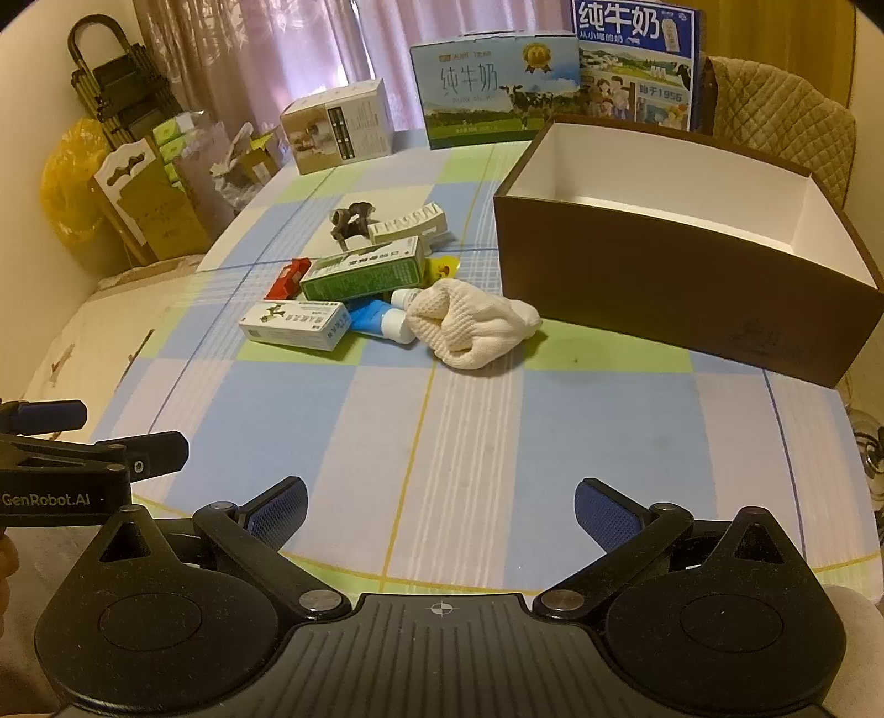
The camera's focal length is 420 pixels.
| real length of the cream knitted cloth at pixel (468, 325) | 94 mm |
| distance from camera to the cream knitted cloth at pixel (468, 325) | 320 mm |
| the cream knitted cloth at pixel (468, 325)_width | 66 mm |
| camera-nearest of the green box at pixel (394, 265) and the brown box at pixel (677, 238) | the brown box |
